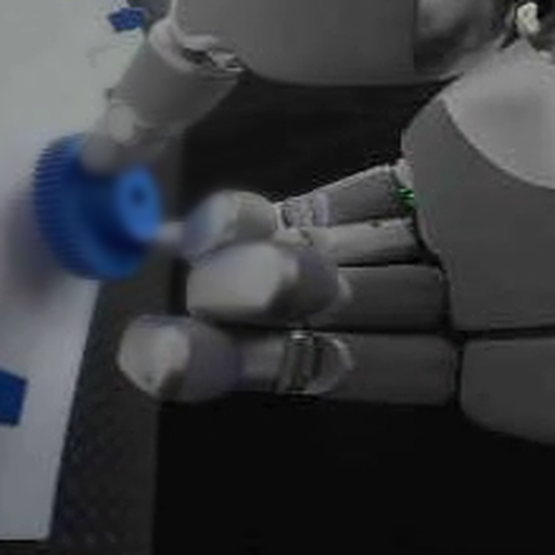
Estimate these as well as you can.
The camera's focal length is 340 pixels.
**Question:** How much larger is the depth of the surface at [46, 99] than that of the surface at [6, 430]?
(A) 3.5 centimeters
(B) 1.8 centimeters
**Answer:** (A) 3.5 centimeters

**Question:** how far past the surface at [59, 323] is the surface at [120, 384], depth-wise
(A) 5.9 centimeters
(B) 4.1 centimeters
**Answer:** (B) 4.1 centimeters

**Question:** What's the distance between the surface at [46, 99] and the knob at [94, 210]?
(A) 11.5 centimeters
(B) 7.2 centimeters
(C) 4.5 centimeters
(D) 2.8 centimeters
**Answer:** (B) 7.2 centimeters

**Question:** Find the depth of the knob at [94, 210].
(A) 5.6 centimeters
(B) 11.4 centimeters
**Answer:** (B) 11.4 centimeters

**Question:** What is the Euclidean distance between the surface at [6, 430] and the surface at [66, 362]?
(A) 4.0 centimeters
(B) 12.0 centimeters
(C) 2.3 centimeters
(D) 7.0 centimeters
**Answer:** (A) 4.0 centimeters

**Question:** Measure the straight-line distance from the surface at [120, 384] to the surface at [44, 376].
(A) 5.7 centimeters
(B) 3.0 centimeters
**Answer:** (A) 5.7 centimeters

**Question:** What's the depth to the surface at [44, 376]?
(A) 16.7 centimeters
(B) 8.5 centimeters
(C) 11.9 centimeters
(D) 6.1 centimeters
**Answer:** (C) 11.9 centimeters

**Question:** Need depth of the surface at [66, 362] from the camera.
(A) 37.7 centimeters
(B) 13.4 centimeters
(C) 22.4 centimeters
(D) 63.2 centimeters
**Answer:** (B) 13.4 centimeters

